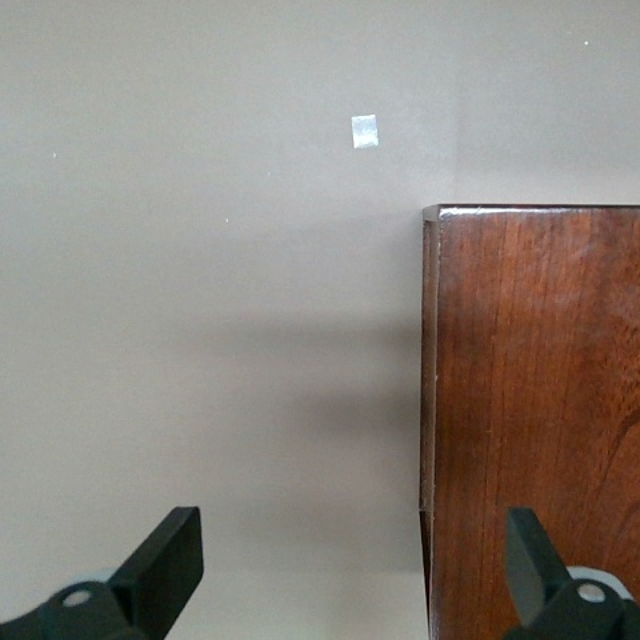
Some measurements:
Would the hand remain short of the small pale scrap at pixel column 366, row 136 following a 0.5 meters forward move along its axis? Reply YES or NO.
NO
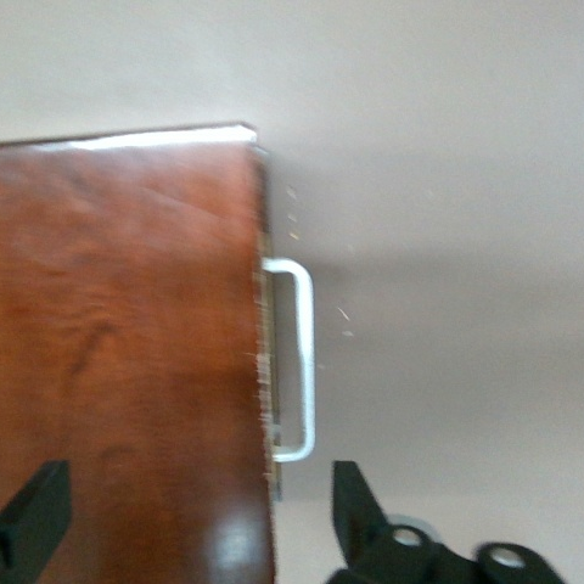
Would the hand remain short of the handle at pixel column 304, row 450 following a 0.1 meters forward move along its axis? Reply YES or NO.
YES
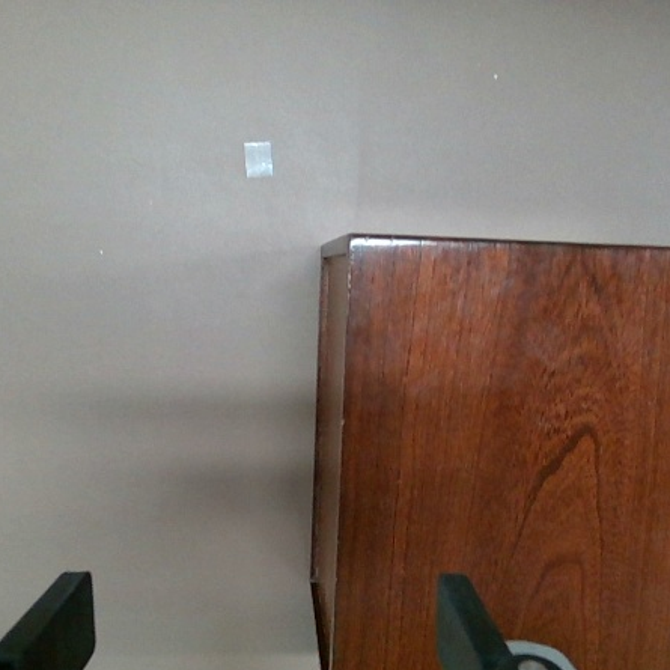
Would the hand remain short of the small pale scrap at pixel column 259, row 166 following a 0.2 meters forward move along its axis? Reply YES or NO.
YES
